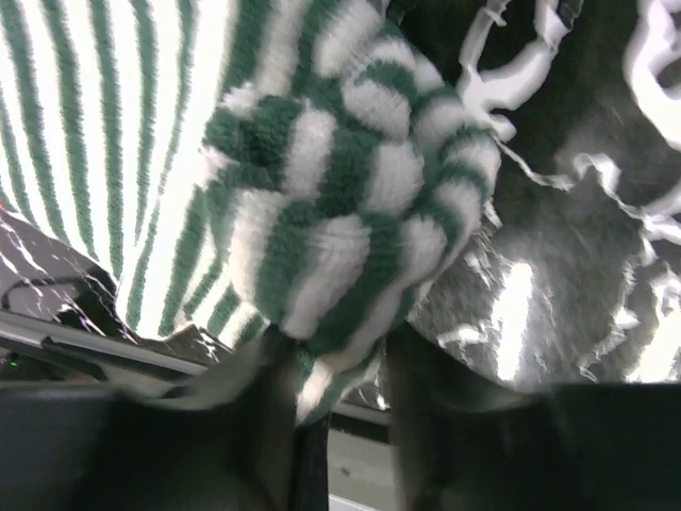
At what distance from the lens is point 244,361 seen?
92 millimetres

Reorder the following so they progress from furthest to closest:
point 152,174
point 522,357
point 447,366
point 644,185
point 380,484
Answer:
1. point 380,484
2. point 522,357
3. point 152,174
4. point 644,185
5. point 447,366

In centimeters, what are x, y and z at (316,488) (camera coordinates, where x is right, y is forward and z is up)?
(-1.1, 16.4, -9.0)

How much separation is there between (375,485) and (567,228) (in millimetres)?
265

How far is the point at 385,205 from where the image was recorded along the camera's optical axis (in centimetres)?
9.4

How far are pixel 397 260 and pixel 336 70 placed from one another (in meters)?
0.048

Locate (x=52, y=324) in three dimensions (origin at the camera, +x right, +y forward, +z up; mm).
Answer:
(-244, 345, -54)

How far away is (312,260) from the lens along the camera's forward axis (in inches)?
3.70

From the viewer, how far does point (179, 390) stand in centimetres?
7.5

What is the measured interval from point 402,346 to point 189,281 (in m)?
0.095

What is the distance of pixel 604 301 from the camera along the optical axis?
0.142 meters

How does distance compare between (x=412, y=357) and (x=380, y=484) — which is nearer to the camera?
(x=412, y=357)

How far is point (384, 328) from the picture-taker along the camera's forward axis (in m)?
0.110

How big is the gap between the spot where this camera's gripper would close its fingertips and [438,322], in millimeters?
51

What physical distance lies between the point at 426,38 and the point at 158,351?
11.06 inches

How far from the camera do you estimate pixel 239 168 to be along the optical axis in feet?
0.309

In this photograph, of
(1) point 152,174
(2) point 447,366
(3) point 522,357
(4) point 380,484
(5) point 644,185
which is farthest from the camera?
(4) point 380,484

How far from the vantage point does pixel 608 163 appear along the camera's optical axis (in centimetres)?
11.3

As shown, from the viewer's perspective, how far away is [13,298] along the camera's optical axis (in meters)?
0.337

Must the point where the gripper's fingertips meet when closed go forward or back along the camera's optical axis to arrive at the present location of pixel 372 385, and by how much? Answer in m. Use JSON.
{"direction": "forward", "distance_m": 0.081}

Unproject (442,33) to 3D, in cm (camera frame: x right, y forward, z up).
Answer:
(2.5, 10.7, 5.9)

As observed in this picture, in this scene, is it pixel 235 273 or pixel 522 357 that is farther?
pixel 522 357

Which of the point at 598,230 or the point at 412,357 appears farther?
the point at 598,230

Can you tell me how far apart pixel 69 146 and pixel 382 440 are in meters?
0.234

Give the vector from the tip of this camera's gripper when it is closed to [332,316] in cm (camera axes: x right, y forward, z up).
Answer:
(-0.1, -4.5, 0.5)

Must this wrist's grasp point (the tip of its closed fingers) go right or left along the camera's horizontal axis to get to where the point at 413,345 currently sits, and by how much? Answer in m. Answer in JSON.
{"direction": "right", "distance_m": 0.019}
